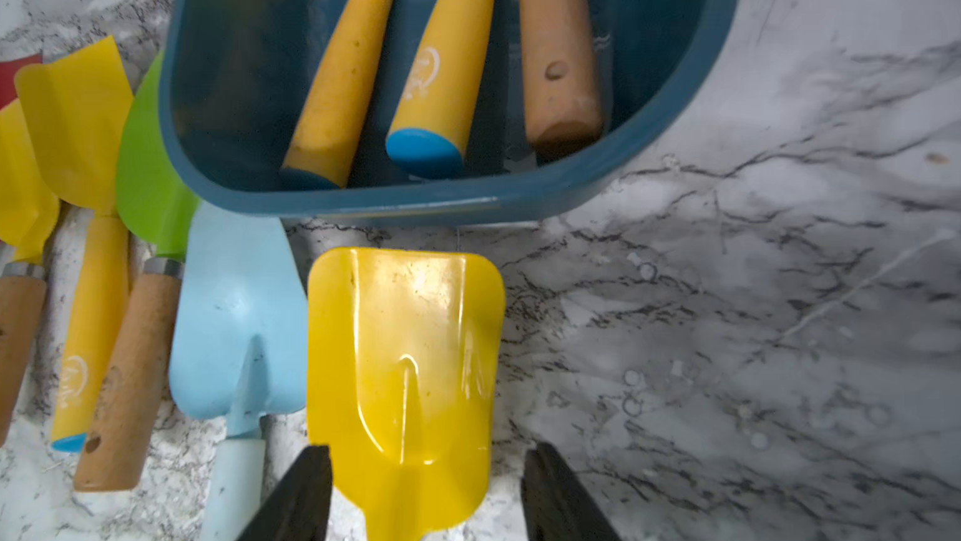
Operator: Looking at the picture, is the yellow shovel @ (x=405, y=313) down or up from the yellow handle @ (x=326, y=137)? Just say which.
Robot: down
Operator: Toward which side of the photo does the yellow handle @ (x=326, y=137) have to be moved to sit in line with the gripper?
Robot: right
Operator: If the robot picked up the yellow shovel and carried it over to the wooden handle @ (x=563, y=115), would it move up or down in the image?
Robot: up
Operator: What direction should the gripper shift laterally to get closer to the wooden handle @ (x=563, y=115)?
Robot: right
